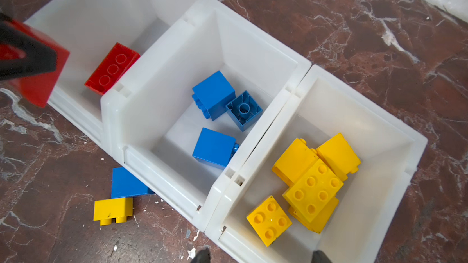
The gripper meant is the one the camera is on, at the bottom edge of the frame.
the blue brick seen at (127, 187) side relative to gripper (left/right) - Left.
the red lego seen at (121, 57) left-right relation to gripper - Left.
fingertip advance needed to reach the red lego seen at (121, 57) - 0.20 m.
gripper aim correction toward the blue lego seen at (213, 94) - 0.05 m to the left, 0.04 m up.
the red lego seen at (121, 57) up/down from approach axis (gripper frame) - 0.08 m up.
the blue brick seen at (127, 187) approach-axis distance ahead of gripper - 0.11 m.
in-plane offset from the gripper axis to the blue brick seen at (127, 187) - 0.14 m to the left, 0.04 m down.
